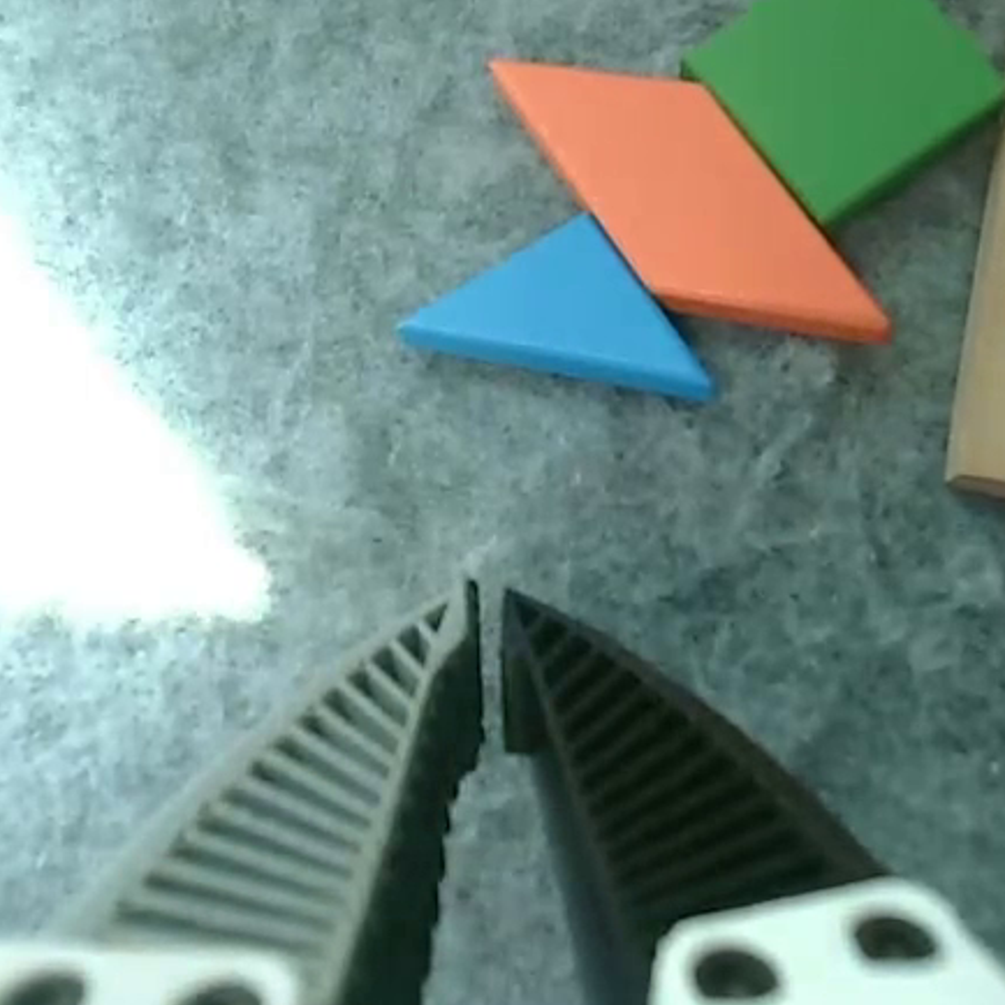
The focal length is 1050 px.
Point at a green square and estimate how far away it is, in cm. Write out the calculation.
Location: (848, 70)
Edges: (755, 148), (939, 7)
Apparent size = sqrt((939 - 755)^2 + (148 - 7)^2) = 232 px
Real size: about 3.2 cm
Depth = focal length * real size / apparent size = 1050 * 3.2 / 232 = 14.5 cm
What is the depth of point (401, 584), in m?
0.139
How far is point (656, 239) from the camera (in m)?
0.141
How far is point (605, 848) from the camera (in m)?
0.085
